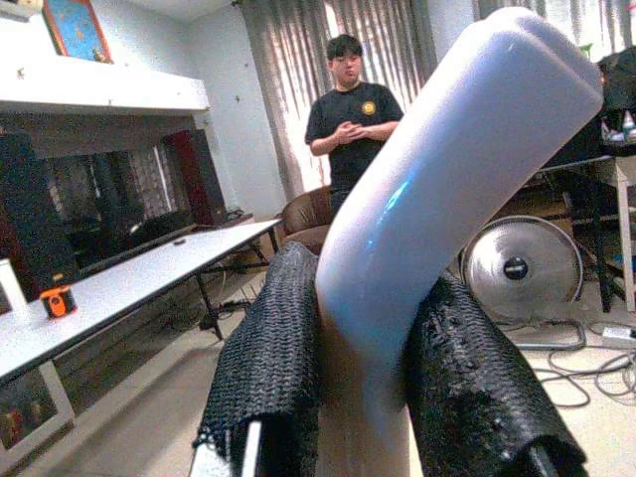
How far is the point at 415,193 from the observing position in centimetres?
6.7

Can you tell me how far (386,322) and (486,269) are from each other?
1.587m

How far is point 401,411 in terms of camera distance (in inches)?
3.05

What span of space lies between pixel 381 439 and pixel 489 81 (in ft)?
0.227

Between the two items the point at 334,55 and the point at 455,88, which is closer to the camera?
the point at 455,88

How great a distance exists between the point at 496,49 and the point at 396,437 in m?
0.074

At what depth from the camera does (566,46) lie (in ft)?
0.218

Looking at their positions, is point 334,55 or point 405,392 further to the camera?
point 334,55

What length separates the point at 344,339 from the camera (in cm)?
7.5

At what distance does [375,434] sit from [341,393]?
1.2cm

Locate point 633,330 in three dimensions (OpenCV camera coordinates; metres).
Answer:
(1.069, 0.324, 1.360)

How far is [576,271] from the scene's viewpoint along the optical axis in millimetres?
1399

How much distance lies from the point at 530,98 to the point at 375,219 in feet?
0.102

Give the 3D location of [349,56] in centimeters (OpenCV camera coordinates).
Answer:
(13.7, -77.7, 174.9)

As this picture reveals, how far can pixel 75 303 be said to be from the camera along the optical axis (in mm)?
1329

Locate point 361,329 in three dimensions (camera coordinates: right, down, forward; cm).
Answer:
(0.8, 1.7, 7.3)

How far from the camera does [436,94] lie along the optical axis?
0.069 metres

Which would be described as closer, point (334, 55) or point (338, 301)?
point (338, 301)

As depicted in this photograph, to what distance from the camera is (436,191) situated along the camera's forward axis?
6.7 centimetres

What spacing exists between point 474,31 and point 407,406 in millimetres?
68

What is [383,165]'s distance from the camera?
0.243ft
